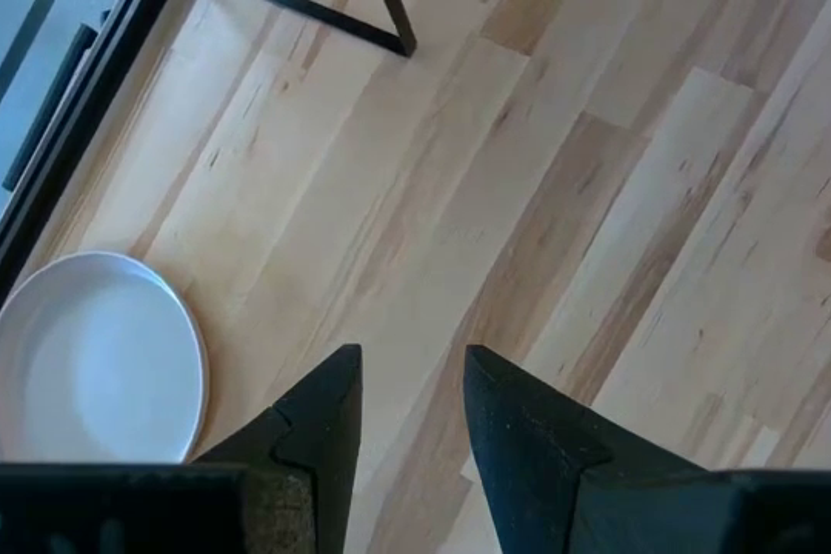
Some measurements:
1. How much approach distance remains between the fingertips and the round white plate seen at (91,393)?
0.217 metres.
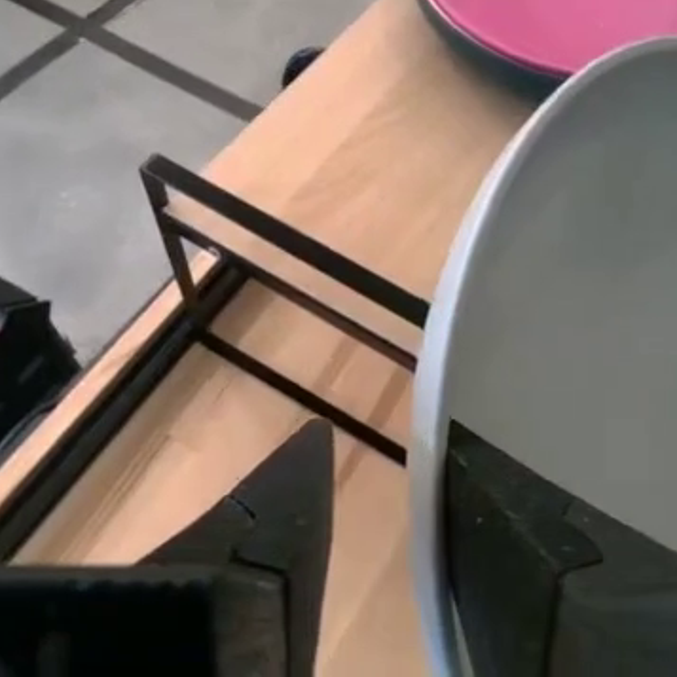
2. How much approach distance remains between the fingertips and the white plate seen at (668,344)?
0.057 metres.
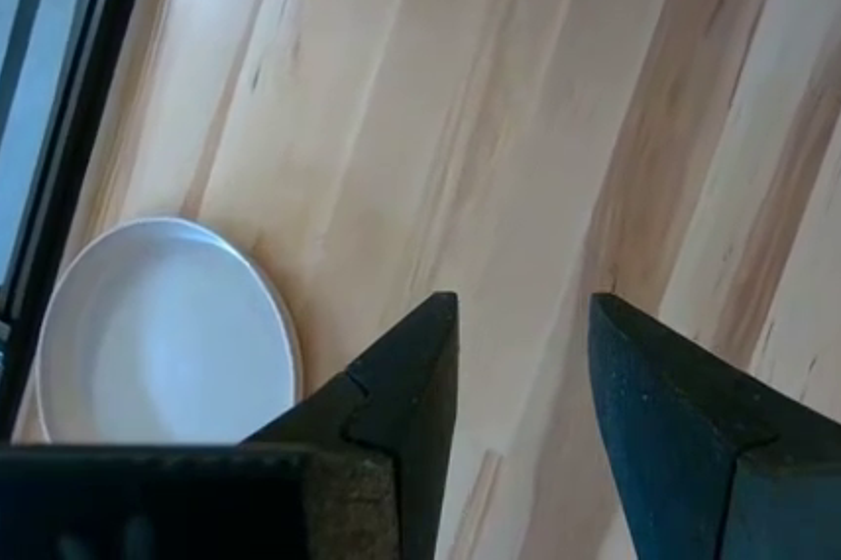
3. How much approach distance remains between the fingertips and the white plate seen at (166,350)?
0.234 metres.
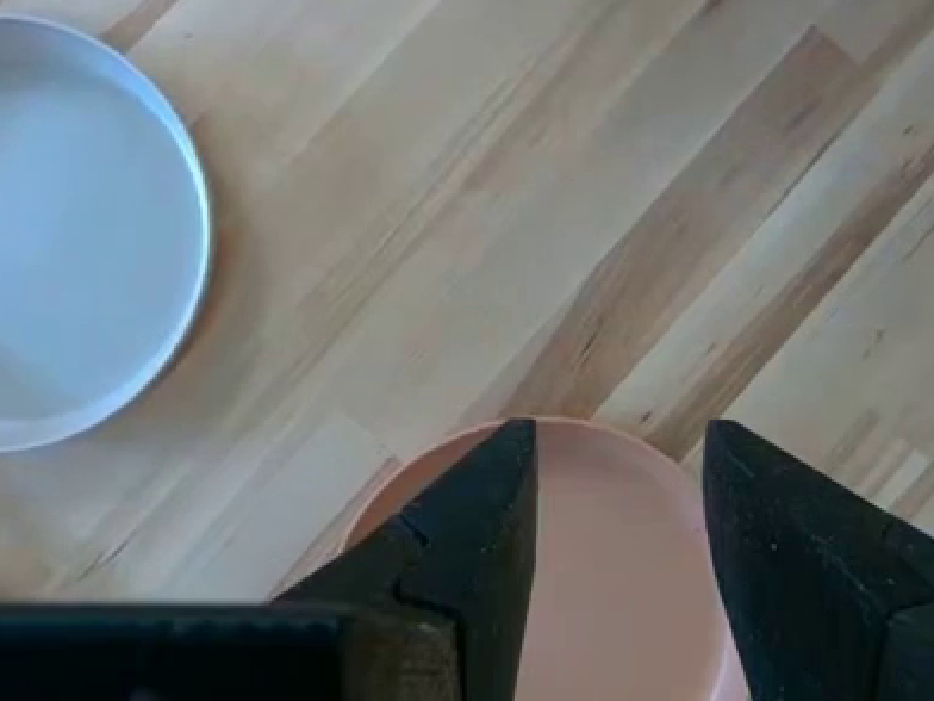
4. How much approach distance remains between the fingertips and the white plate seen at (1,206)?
0.241 metres.
